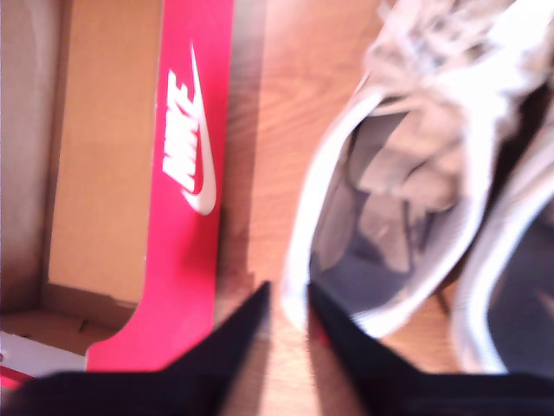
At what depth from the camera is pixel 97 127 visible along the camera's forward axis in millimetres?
369

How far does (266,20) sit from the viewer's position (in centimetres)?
31.8

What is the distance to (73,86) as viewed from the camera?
38.5cm

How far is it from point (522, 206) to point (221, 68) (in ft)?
0.731

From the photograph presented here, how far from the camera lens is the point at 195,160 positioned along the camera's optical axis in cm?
26.6

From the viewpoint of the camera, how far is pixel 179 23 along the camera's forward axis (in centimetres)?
25.1

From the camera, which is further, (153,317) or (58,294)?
(58,294)

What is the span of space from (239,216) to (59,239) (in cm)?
19.5

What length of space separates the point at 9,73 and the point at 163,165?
236 millimetres

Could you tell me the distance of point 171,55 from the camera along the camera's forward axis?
0.244 meters

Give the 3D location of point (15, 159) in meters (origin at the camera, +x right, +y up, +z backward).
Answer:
(-0.246, 0.045, -0.365)

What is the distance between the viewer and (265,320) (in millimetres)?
110

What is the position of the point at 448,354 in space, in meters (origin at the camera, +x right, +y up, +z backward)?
(0.101, -0.089, -0.241)

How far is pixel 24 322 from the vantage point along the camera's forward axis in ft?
1.076

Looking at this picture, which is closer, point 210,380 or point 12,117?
point 210,380

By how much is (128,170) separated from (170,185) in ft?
0.432
